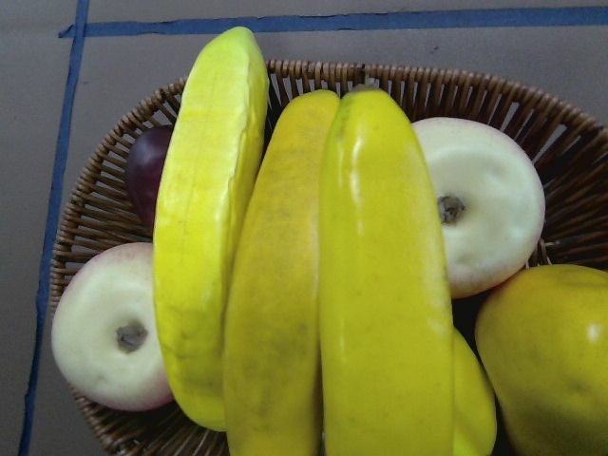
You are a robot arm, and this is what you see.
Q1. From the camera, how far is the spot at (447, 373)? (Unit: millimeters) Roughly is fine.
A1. 128 mm.

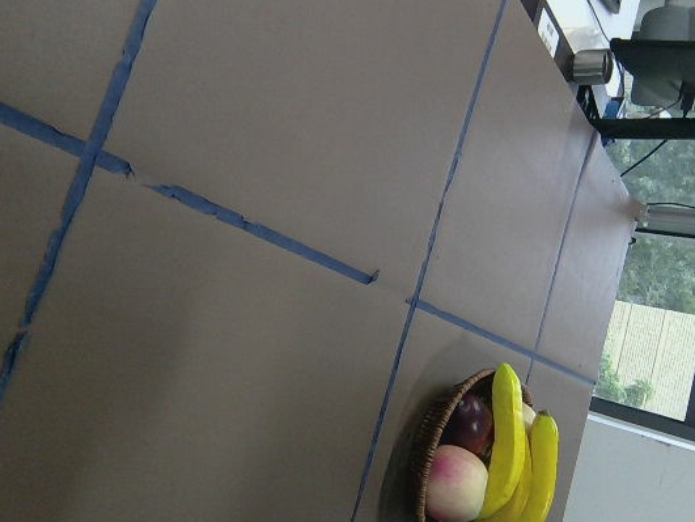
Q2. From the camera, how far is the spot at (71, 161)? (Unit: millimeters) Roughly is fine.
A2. 341 mm.

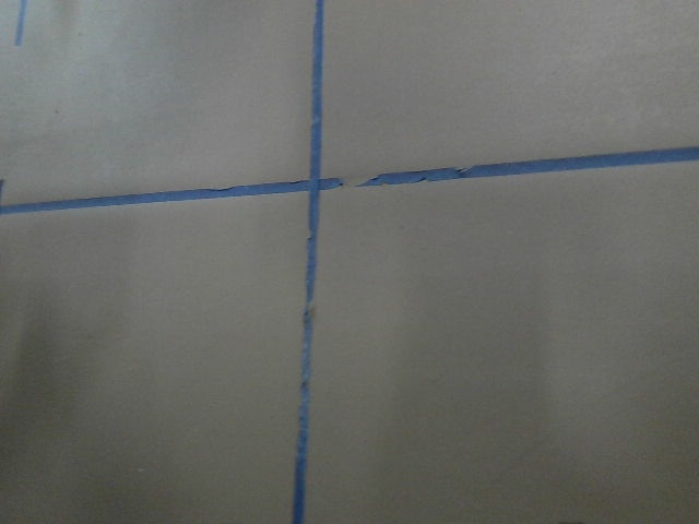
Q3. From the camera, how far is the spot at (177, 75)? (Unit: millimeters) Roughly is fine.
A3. 521 mm.

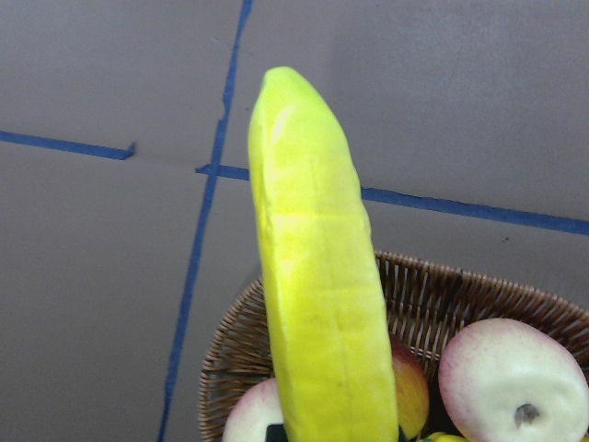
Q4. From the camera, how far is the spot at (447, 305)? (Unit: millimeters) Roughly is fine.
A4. 301 mm.

